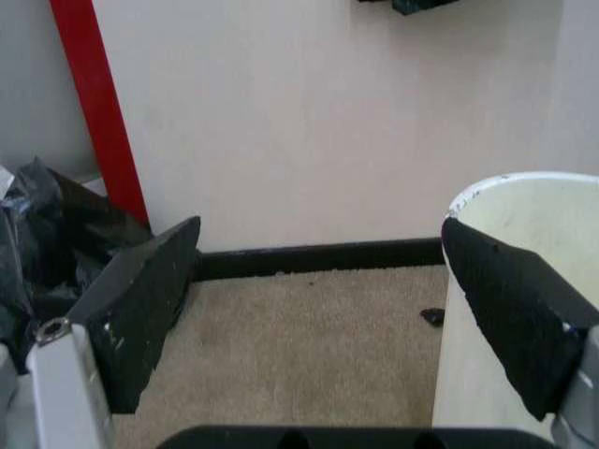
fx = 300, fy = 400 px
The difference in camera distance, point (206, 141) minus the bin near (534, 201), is 233 mm.
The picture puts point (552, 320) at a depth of 76 mm.
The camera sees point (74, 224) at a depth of 481 mm.
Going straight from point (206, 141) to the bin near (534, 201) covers 502 mm.
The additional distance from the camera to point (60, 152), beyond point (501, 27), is 281 mm.
